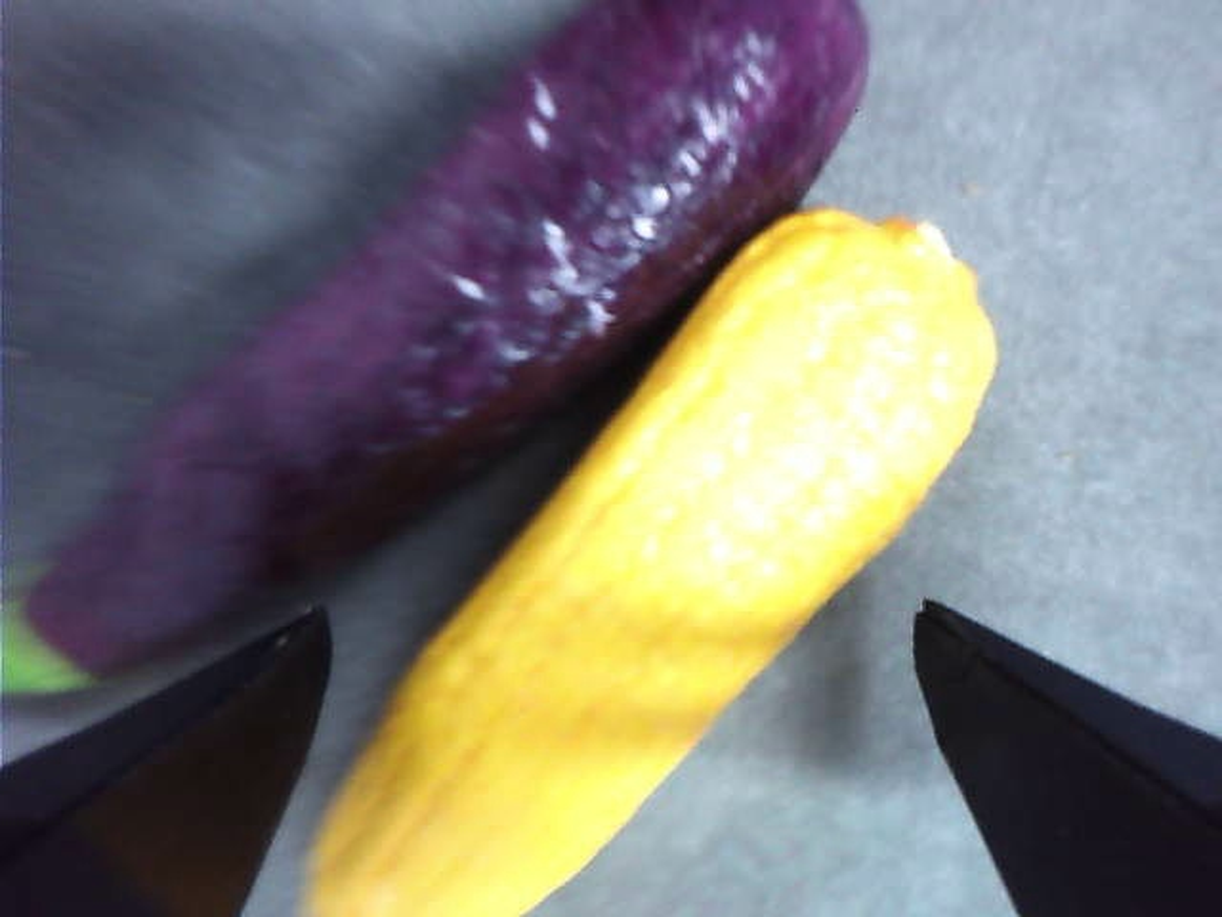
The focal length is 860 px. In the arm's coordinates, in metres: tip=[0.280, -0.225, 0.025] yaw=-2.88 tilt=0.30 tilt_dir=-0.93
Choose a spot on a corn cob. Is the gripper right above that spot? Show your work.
Corn cob: pixel (688, 595)
Spot straight below the gripper: (624, 635)
Error right in the picture ≈ 0.011 m
Error up in the picture ≈ 0.010 m
Picture right, in the arm's axes = (cos(yaw), sin(yaw)) = (cos(-2.88), sin(-2.88)) = (-0.966, -0.259)
Picture up, in the arm's axes = (-sin(yaw), cos(yaw)) = (0.259, -0.966)
Move = error right × picture right + error up × picture up = 0.011 × (-0.966, -0.259) + 0.010 × (0.259, -0.966) = (-0.008, -0.013) m
Goal = tip + move = (0.280, -0.225) + (-0.008, -0.013) = (0.272, -0.238) m
Length of the move = √((-0.008)² + (-0.013)²) = 0.015 m
Lined up (within 0.02 m)? 0.015 < 0.02, so yes
